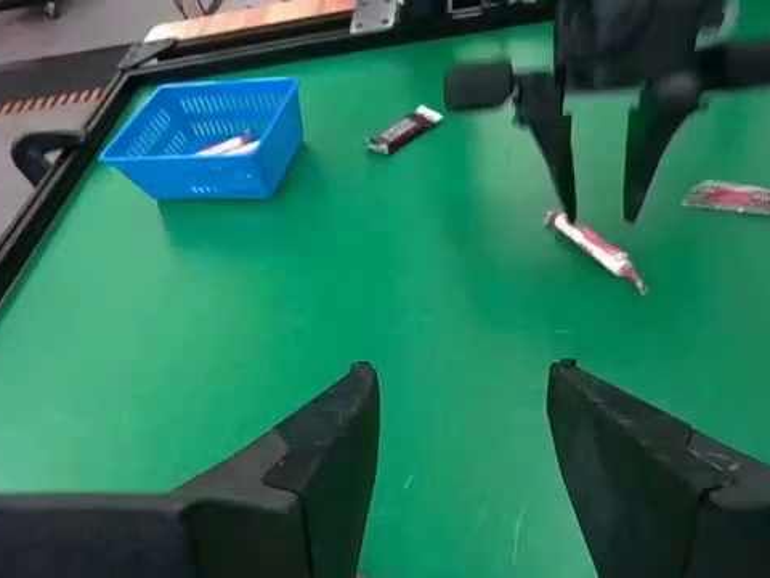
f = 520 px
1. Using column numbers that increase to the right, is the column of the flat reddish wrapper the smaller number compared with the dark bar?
No
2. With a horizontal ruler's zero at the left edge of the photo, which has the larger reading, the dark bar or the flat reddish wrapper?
The flat reddish wrapper
